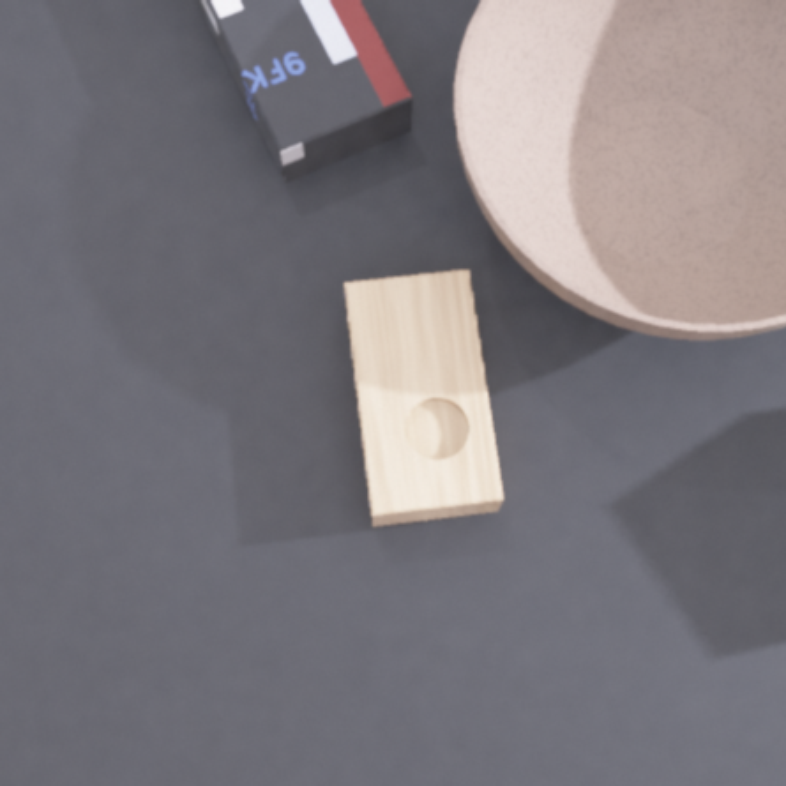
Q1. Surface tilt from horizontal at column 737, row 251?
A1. around 31°

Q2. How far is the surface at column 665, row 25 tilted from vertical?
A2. around 51°

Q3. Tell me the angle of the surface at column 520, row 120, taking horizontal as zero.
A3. around 39°

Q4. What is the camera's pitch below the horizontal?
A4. around 73°

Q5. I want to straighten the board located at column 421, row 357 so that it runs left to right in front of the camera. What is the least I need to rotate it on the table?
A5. around 83°

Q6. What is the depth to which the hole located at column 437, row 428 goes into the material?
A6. around 3mm

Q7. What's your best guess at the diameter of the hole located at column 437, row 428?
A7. around 18mm

